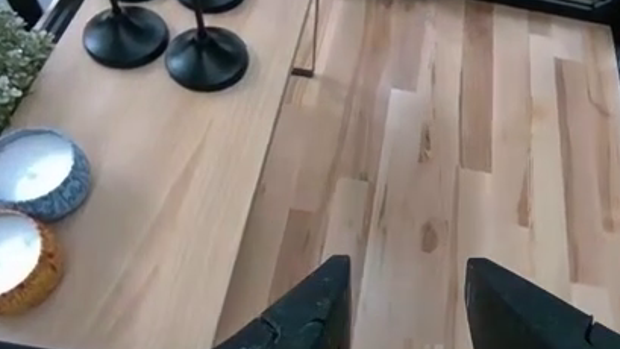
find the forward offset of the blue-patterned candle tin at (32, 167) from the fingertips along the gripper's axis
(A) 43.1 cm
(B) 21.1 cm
(B)
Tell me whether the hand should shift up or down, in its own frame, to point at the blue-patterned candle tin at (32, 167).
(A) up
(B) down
(B)
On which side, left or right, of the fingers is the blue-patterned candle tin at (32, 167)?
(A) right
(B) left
(B)
